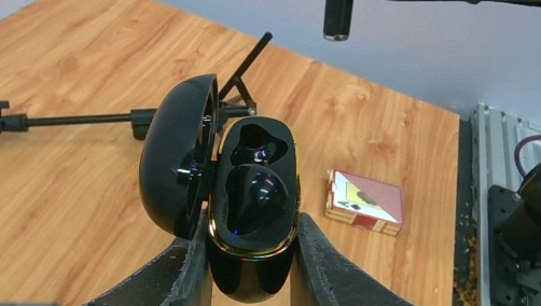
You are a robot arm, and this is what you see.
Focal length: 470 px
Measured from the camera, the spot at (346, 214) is 54.9 centimetres away.
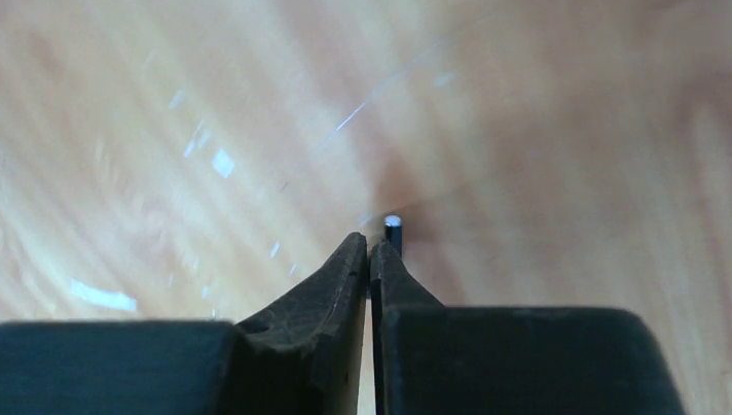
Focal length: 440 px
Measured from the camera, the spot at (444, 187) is 14.5 centimetres away.
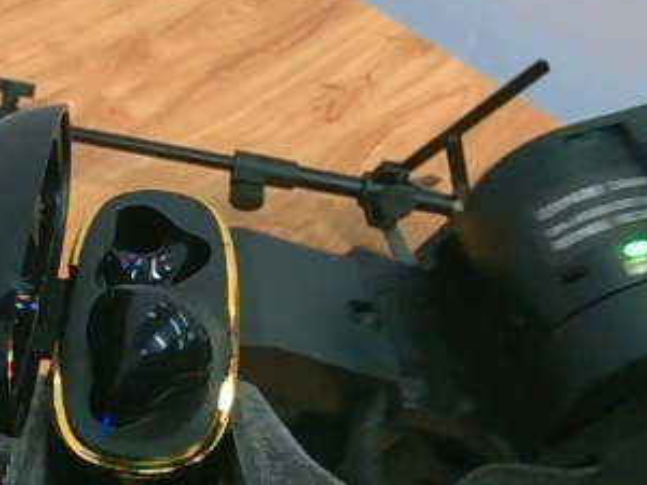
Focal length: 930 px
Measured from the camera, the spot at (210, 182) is 63.1 centimetres away.
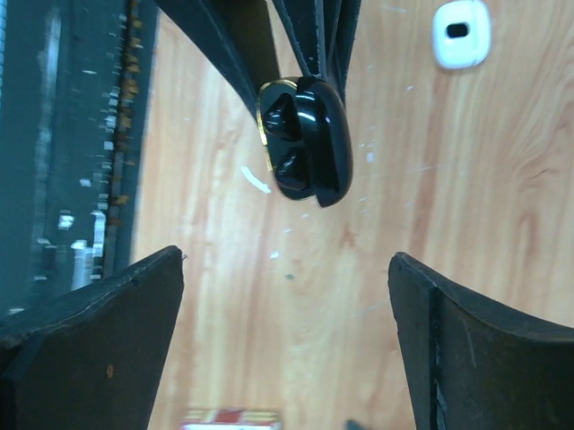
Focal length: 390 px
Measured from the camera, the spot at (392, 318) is 35.6 centimetres away.
